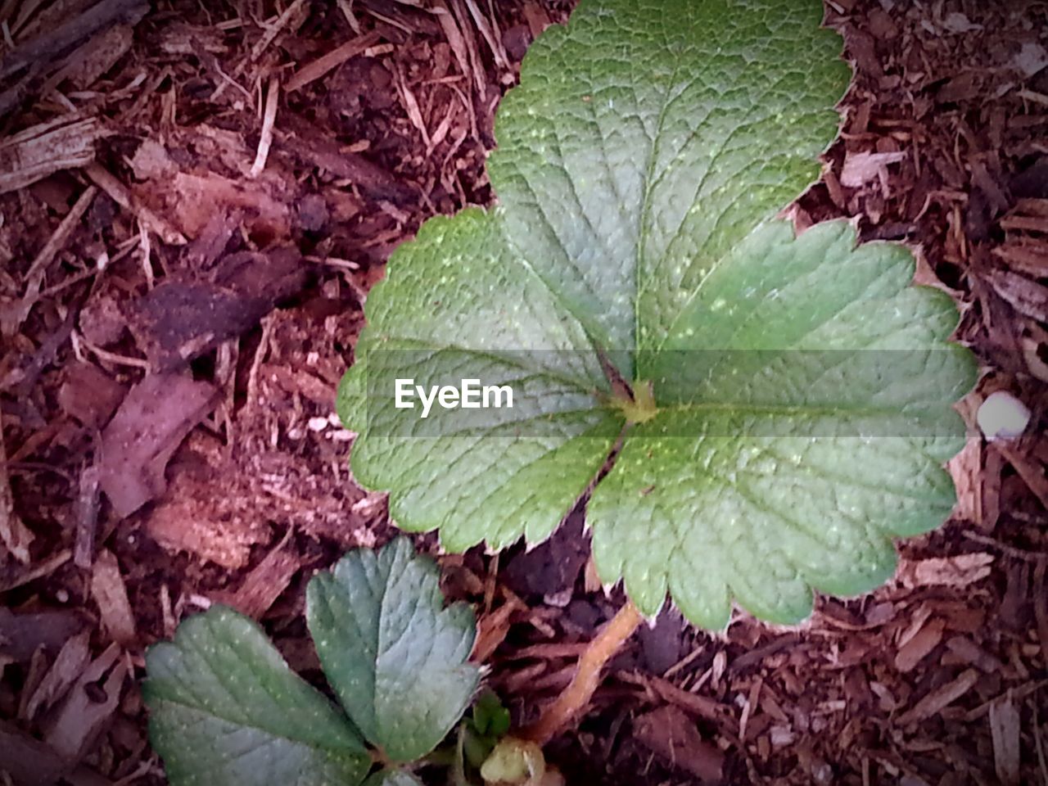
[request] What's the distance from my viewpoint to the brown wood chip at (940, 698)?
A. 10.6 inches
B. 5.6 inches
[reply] A
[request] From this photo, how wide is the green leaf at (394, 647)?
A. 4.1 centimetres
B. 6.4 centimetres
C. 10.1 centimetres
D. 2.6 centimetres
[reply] D
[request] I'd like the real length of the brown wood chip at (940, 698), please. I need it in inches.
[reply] 0.6 inches
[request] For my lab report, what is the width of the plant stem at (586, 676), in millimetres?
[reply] 4 millimetres
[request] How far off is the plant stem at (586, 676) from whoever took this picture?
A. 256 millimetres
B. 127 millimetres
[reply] A
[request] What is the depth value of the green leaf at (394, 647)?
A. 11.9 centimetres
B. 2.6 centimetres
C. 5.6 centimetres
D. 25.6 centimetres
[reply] D
